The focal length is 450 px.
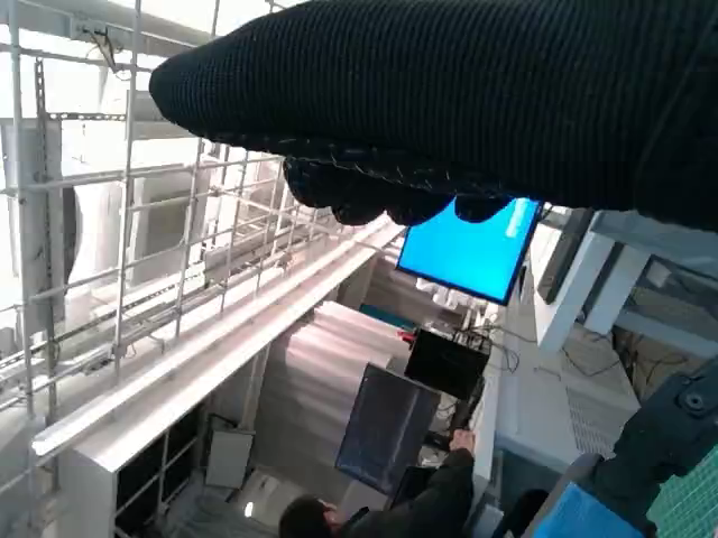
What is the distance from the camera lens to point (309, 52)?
0.07 m

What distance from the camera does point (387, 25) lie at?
0.06 metres

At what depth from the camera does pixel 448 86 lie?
0.190ft

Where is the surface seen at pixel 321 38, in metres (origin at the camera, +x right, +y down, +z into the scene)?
(-0.005, -0.032, 0.064)

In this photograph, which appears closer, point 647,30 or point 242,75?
point 647,30

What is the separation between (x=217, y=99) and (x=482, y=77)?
4.3 cm

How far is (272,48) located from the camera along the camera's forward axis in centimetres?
6.8

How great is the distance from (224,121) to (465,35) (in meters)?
0.04

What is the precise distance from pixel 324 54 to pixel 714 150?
4.8 centimetres

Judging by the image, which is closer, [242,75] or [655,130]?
[655,130]

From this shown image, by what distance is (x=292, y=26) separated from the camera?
0.07 metres

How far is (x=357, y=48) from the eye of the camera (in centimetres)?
6.1

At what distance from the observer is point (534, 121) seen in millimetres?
55

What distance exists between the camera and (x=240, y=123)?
0.245ft

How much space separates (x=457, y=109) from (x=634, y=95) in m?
0.02

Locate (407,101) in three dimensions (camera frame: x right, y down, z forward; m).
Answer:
(0.007, -0.022, 0.060)
